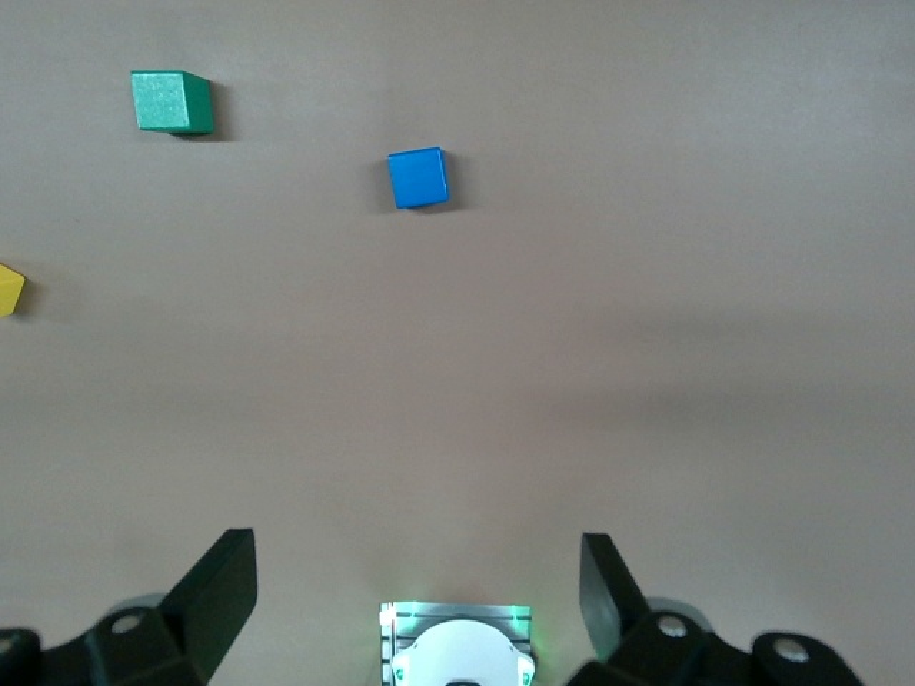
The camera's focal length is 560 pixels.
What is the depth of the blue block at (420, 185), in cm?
49.1
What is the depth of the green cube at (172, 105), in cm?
47.6
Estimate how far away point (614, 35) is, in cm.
51.7
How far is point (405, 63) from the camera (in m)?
0.526
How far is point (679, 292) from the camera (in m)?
0.587
